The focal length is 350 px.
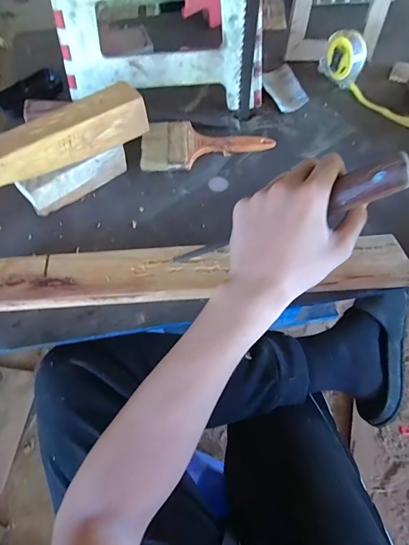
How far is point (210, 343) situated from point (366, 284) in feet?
0.704

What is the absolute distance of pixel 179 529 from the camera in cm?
38.4

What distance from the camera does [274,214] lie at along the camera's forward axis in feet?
0.947

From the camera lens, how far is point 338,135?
54.2 cm

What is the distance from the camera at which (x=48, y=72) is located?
58.1 centimetres

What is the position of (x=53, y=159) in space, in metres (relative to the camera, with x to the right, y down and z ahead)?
(-0.177, -0.130, 0.409)

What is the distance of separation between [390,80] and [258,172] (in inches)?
11.38

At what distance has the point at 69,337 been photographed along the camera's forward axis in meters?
0.386

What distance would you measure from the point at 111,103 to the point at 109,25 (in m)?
0.277

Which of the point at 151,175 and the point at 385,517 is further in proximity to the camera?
the point at 385,517

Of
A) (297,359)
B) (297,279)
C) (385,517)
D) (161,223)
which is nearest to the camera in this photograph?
(297,279)

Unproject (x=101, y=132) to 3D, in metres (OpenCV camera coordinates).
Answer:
(-0.123, -0.165, 0.424)

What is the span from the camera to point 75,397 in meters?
0.386

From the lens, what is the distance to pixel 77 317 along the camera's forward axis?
1.302 ft

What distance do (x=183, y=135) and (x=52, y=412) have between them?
0.410m

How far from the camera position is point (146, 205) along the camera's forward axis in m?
0.476

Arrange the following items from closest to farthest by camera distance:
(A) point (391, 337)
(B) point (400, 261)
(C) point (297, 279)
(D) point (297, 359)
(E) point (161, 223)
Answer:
(C) point (297, 279) < (B) point (400, 261) < (E) point (161, 223) < (D) point (297, 359) < (A) point (391, 337)

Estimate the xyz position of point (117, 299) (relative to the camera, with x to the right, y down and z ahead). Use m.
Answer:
(-0.100, 0.032, 0.394)

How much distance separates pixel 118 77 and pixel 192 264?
0.312m

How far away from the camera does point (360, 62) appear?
559 millimetres

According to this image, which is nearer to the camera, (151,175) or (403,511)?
(151,175)

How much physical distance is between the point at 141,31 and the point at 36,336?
1.659ft

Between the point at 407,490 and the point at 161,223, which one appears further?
the point at 407,490
